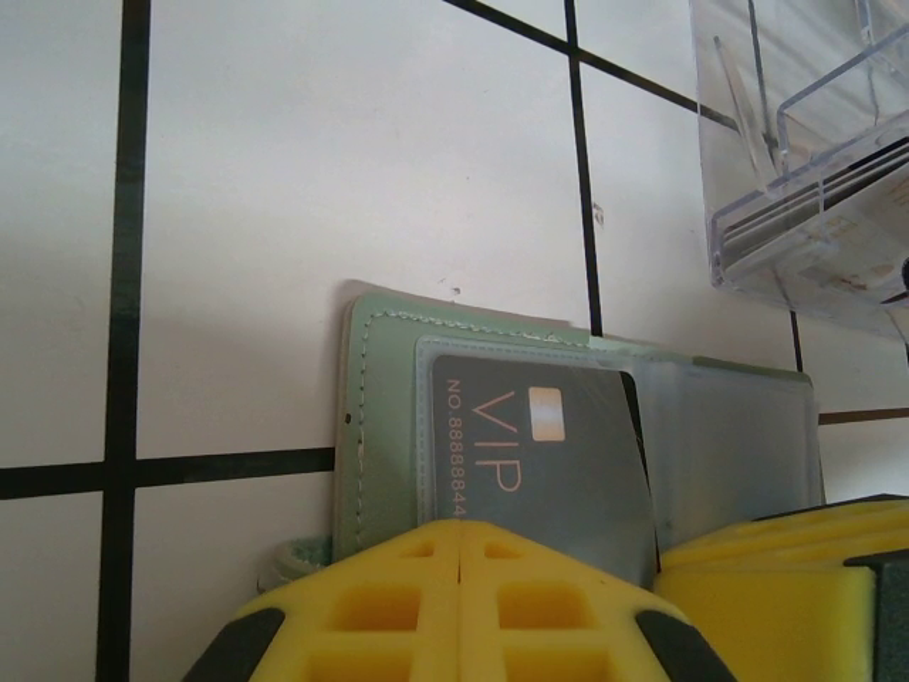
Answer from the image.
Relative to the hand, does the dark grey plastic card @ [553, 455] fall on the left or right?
right
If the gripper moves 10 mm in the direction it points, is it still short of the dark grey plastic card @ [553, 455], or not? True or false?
True
